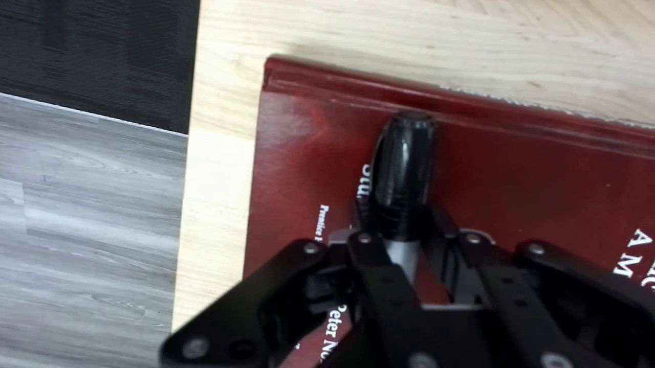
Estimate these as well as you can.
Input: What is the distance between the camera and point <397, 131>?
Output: 14.4 centimetres.
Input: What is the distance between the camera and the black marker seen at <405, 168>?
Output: 14.7 centimetres.
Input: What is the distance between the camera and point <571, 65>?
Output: 18.3 centimetres.
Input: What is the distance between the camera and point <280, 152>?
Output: 16.3 centimetres.
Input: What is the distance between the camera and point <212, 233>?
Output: 22.2 centimetres.
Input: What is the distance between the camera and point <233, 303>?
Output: 9.4 centimetres.
